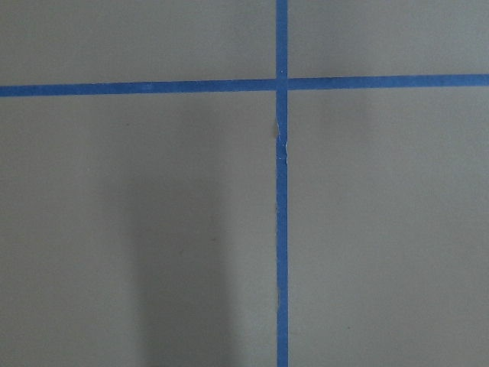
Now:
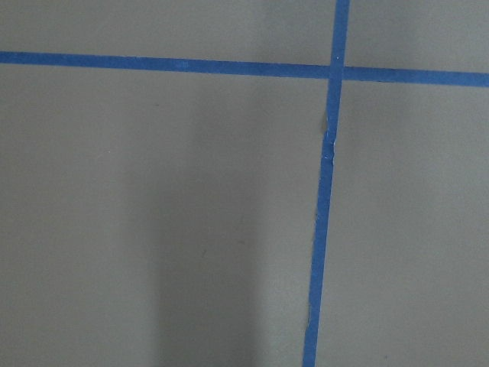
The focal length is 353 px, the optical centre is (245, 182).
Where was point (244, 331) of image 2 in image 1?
[223, 318]
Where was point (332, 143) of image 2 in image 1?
[284, 145]
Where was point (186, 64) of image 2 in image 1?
[150, 86]
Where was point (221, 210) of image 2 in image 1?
[193, 213]
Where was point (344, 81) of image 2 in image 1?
[289, 91]
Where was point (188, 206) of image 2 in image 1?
[163, 211]
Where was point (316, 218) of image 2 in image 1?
[277, 212]
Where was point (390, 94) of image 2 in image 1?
[329, 99]
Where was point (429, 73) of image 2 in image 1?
[361, 78]
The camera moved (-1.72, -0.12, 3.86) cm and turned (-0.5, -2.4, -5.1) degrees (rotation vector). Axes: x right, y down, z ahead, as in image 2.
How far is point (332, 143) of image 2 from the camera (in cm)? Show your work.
Match in image 1: (284, 145)
Lens distortion: small
With the camera's turn undone = (284, 145) rotated by (0.5, 2.4, 5.1) degrees = (302, 146)
Disparity in x = 302 - 332 = -30 px
Pixels from centre = 302 - 245 = 57 px
Depth = (focal length · move right - pixels from centre · move ahead) / disparity = (353 · (-1.72) - 57 · 3.86) / (-30) = (-607.16 - 220.02) / (-30) = -827.18 / (-30) = 27.6 cm
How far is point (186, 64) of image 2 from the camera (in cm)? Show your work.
Match in image 1: (150, 86)
Lens distortion: small
With the camera's turn undone = (150, 86) rotated by (0.5, 2.4, 5.1) degrees = (174, 76)
Disparity in x = 174 - 186 = -12 px
Pixels from centre = 174 - 245 = -71 px
Depth = (focal length · move right - pixels from centre · move ahead) / disparity = (353 · (-1.72) - (-71) · 3.86) / (-12) = (-607.16 - (-274.06)) / (-12) = -333.1 / (-12) = 27.8 cm
